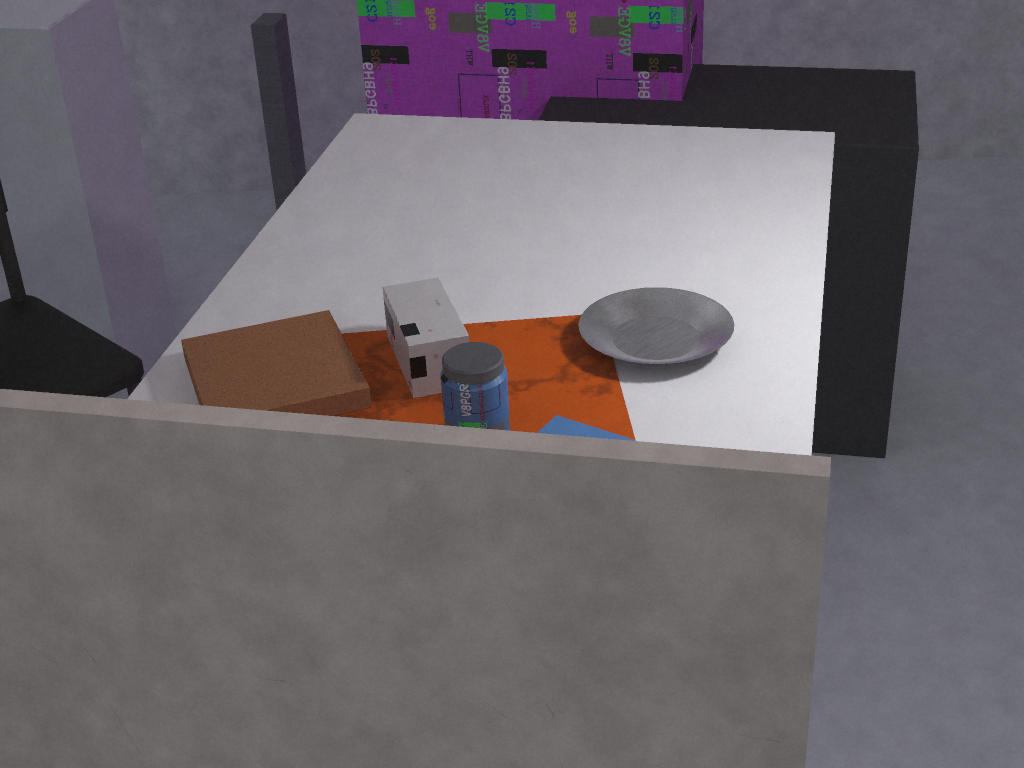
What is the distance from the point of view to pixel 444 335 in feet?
5.12

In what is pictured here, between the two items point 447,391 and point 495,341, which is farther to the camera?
point 495,341

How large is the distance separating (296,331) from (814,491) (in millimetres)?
927

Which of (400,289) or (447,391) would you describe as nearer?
(447,391)

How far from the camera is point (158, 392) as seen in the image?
1614mm

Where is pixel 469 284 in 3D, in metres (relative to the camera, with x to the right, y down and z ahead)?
(-0.052, -0.121, 1.797)

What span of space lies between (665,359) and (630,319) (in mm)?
97

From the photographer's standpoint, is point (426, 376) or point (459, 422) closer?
point (459, 422)

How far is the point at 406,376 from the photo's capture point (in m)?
1.60

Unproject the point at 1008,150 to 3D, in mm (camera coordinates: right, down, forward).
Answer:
(1438, -676, 4284)

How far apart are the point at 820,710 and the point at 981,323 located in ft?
4.55

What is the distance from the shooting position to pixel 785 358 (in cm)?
161.8

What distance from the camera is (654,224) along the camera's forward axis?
6.283ft

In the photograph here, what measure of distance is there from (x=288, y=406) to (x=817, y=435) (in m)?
1.74

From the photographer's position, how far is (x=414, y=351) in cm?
155.0

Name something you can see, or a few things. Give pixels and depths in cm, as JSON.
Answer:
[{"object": "box", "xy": [278, 368], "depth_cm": 159.4}]

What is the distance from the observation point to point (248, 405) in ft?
5.03

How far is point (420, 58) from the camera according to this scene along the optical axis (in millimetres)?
2986
